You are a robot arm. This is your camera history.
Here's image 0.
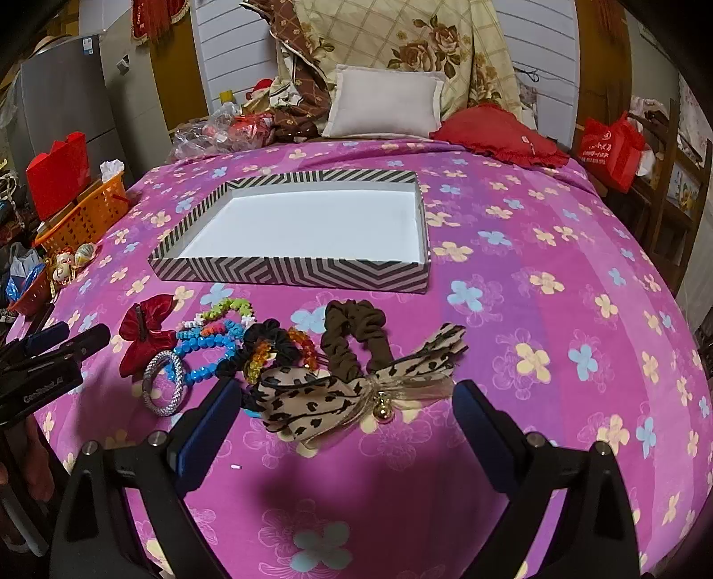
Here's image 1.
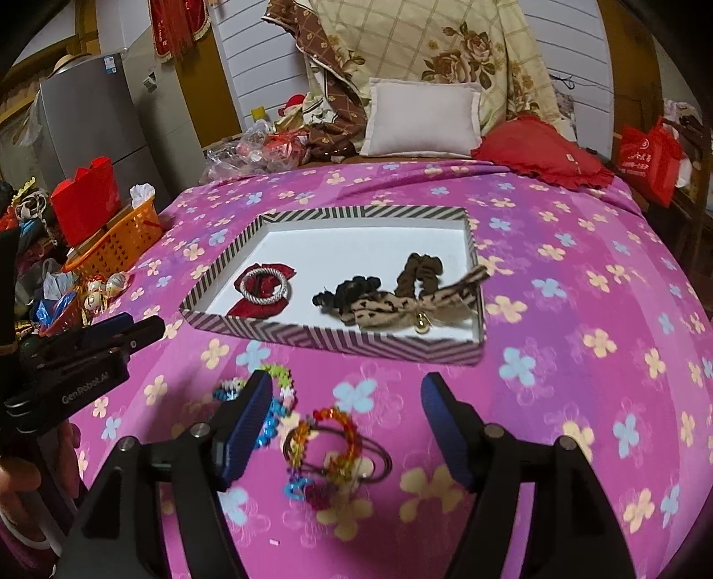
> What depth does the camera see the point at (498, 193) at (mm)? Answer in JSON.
{"estimate_mm": 421}
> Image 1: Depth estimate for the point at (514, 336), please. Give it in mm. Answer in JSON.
{"estimate_mm": 213}
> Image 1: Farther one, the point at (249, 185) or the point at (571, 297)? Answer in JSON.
{"estimate": "point at (249, 185)"}
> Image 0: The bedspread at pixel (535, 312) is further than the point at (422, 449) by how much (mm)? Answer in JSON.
{"estimate_mm": 61}
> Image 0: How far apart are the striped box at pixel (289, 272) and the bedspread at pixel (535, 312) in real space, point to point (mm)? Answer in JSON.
{"estimate_mm": 234}
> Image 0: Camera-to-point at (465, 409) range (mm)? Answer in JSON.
{"estimate_mm": 94}
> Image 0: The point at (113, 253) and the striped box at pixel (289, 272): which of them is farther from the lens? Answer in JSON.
{"estimate": "point at (113, 253)"}
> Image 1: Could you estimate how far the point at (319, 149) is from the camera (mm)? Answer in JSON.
{"estimate_mm": 838}
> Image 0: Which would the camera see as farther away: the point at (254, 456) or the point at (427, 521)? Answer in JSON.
{"estimate": "point at (254, 456)"}
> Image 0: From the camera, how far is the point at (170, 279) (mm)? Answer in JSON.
{"estimate_mm": 290}
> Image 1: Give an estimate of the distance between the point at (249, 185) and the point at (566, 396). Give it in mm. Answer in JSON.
{"estimate_mm": 859}
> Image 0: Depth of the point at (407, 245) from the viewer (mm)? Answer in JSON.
{"estimate_mm": 289}
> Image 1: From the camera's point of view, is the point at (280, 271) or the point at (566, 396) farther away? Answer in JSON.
{"estimate": "point at (280, 271)"}
